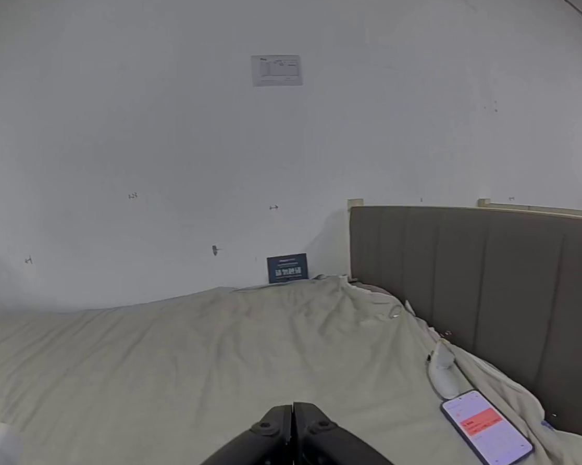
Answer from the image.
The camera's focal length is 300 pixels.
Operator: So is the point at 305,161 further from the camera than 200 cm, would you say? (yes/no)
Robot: no
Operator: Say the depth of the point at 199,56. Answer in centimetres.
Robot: approximately 117.3 cm
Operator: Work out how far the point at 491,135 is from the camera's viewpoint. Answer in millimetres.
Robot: approximately 1454 mm
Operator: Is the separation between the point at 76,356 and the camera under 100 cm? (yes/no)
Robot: yes
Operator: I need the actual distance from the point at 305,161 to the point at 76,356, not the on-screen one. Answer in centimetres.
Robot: approximately 113.1 cm
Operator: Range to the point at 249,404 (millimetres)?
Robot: approximately 449 mm
